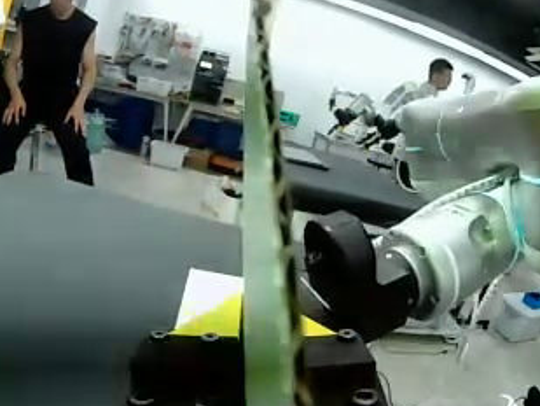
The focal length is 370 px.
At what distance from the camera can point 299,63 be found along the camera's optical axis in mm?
4594

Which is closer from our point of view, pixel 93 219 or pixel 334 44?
pixel 93 219

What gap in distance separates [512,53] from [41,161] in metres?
6.288

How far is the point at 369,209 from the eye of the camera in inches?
53.02

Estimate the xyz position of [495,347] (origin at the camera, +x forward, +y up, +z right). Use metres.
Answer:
(1.867, -0.931, 1.399)

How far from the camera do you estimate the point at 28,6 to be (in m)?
2.867

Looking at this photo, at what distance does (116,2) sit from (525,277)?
6.238 meters

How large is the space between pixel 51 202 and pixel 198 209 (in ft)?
8.147

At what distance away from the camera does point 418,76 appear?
4.757m

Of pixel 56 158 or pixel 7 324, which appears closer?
pixel 7 324

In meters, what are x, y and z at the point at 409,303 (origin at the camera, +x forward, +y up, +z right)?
(0.290, -0.087, 0.118)

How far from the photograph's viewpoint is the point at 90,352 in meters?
0.300

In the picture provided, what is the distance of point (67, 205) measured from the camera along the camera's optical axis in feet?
1.927

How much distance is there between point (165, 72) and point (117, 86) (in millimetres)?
720

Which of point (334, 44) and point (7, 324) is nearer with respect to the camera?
point (7, 324)

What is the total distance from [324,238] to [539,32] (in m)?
6.056

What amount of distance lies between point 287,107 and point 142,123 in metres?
1.866

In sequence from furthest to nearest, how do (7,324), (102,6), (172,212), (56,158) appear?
(102,6) → (56,158) → (172,212) → (7,324)

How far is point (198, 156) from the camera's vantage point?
415.7 cm

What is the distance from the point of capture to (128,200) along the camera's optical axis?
0.702 meters

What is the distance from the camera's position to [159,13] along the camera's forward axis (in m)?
4.340

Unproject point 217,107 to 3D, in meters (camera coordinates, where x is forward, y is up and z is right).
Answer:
(4.238, 1.124, -0.619)

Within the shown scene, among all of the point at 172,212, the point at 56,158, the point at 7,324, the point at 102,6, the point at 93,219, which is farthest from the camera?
the point at 102,6
